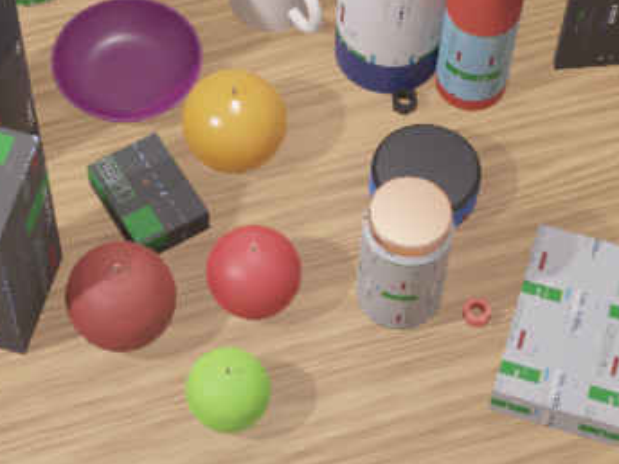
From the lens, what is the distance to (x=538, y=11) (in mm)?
1570

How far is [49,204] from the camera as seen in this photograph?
4.460 ft

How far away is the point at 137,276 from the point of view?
1352mm

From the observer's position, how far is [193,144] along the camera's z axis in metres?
1.444

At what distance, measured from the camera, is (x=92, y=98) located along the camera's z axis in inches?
59.43

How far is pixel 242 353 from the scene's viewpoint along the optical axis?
135.2 centimetres
